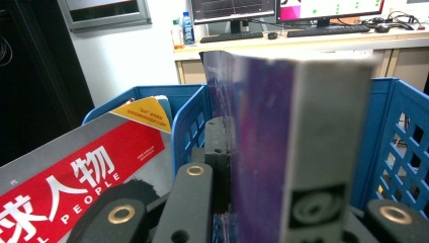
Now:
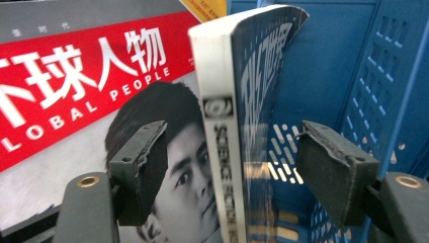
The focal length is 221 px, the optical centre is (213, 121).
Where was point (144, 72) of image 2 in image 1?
[93, 186]
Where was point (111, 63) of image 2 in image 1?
[60, 192]
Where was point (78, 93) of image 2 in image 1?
[29, 233]
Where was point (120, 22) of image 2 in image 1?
[65, 157]
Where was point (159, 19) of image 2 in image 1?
[103, 138]
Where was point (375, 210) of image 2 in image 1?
on the gripper
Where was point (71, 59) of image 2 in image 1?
[21, 206]
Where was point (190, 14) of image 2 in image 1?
[133, 122]
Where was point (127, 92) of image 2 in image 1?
[79, 211]
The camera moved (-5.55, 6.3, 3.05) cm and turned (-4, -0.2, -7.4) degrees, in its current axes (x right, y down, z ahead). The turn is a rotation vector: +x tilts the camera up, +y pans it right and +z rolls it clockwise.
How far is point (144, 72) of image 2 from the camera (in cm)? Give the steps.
Same point in image 1: (93, 186)
Lens distortion: small
Corrected for the turn = (93, 186) rotated by (4, 0.2, 7.4) degrees = (90, 154)
Parallax in y = 154 - 72 = 82 px
Pixels from centre = 154 - 121 = 33 px
Depth = (focal length * move down - pixels from centre * move ahead) / parallax = (221 * 6.3 - 33 * 3.05) / 82 = (1392.3 - 100.65) / 82 = 1291.65 / 82 = 15.8 cm
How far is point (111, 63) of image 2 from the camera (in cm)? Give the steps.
Same point in image 1: (60, 192)
Lens distortion: small
Corrected for the turn = (60, 192) rotated by (4, 0.2, 7.4) degrees = (57, 156)
Parallax in y = 156 - 63 = 93 px
Pixels from centre = 156 - 121 = 35 px
Depth = (focal length * move down - pixels from centre * move ahead) / parallax = (221 * 6.3 - 35 * 3.05) / 93 = (1392.3 - 106.75) / 93 = 1285.55 / 93 = 13.8 cm
